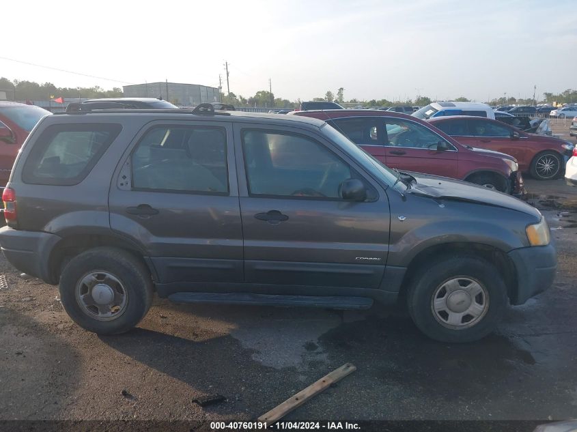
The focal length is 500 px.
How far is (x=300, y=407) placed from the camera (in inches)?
129

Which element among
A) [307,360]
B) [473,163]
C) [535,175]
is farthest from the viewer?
[535,175]

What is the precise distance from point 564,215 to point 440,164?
246 cm

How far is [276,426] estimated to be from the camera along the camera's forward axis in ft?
10.2

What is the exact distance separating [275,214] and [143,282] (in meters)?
1.24

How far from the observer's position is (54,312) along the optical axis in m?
4.75

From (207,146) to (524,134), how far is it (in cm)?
1008

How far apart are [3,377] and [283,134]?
2.79 m

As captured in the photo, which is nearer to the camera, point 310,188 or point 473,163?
point 310,188

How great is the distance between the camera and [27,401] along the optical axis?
3.36m

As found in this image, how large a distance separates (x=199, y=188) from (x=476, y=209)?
2.23 m

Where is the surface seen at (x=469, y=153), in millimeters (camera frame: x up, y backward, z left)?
(1024, -8273, -2982)

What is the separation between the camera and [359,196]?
390 cm

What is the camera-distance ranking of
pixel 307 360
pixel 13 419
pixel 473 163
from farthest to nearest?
pixel 473 163 > pixel 307 360 > pixel 13 419

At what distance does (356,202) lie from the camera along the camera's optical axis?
13.0ft

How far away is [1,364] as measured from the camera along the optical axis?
151 inches

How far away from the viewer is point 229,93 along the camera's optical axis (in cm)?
5328

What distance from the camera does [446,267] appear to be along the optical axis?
3.99m

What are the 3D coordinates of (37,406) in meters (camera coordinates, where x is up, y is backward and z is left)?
(-1.25, -3.30, 1.65)

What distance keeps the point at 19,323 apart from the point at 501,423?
401 cm

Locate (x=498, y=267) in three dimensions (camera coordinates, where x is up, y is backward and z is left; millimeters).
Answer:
(-433, -4191, -1750)

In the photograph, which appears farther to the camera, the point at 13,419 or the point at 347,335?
the point at 347,335

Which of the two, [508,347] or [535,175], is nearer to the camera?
[508,347]
